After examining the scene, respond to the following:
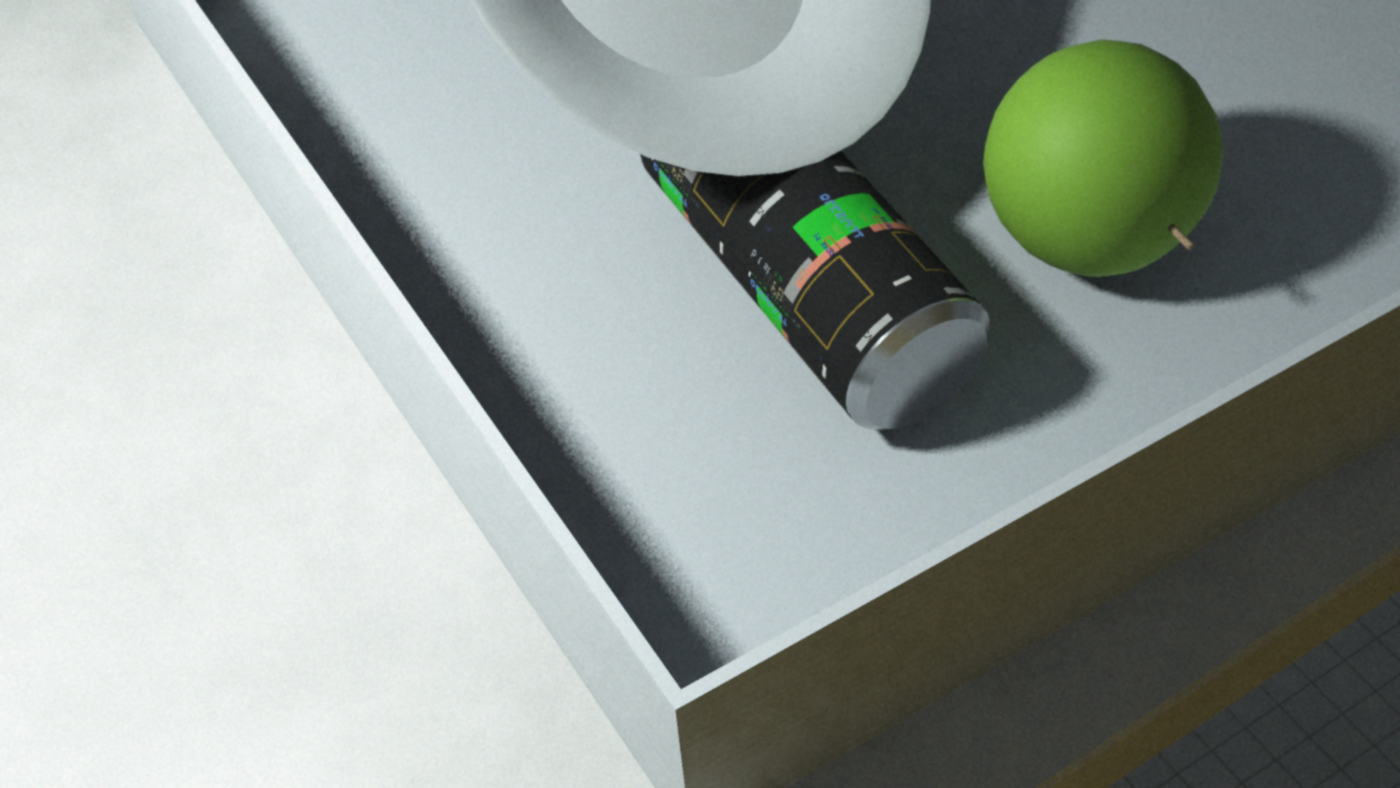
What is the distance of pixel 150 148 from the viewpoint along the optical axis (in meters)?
0.847

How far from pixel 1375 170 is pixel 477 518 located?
32.7cm

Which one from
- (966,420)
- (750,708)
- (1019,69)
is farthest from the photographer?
(1019,69)

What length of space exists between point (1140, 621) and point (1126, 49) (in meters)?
0.180

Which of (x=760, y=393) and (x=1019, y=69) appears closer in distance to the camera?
(x=760, y=393)

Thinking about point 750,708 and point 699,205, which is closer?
point 750,708

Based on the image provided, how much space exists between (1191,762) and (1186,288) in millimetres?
840

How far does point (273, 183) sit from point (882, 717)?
0.893 ft

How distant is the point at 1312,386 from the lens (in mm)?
685

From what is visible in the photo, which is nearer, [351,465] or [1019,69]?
[351,465]

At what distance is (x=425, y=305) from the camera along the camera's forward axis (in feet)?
2.599

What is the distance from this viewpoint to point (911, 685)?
26.69 inches

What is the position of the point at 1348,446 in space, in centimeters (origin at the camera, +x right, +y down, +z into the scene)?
(19.9, 1.6, 72.9)

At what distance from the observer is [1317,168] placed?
31.82 inches

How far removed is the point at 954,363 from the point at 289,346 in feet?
0.728

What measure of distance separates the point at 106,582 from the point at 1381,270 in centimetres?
42.2

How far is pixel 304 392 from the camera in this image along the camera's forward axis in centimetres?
77.6

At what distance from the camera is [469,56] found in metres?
0.863

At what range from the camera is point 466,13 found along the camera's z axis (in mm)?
877

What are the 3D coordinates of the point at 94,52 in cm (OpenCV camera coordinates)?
(-22.4, -12.6, 87.9)

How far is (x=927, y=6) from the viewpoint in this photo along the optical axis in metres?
0.791

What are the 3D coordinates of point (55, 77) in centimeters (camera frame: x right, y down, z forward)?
(-23.7, -11.6, 87.2)

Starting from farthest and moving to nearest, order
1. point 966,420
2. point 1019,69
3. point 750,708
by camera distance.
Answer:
point 1019,69 → point 966,420 → point 750,708
